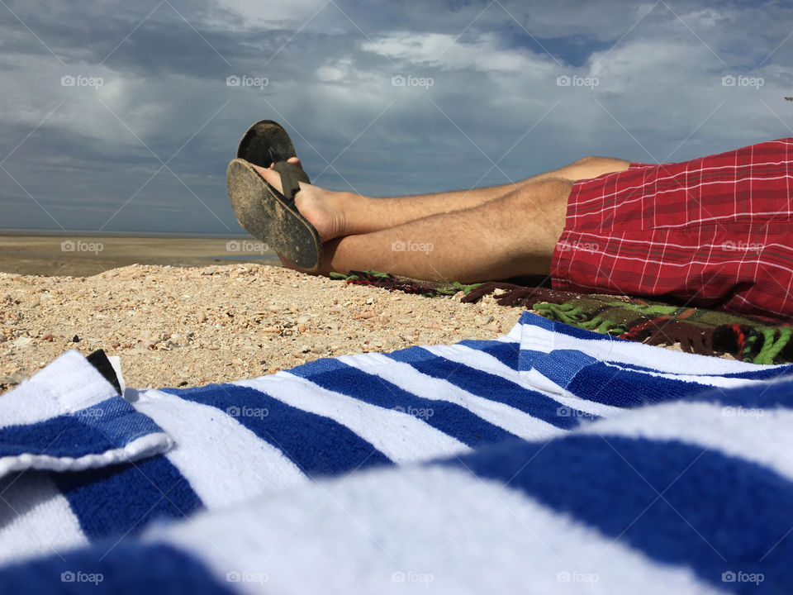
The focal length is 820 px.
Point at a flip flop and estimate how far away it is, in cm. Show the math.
Position in the image: (274, 211)
Edge pixels: (234, 159), (318, 268)
Span in pixels = √((318 - 234)² + (268 - 159)²) = 138 px
Real span ≈ 26.0 cm
Distance = focal length × real span / span in pixels = 820 × 26.0 / 138 = 154.5 cm
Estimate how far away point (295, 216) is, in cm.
151.6
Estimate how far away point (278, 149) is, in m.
1.732
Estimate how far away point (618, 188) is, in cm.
123.4
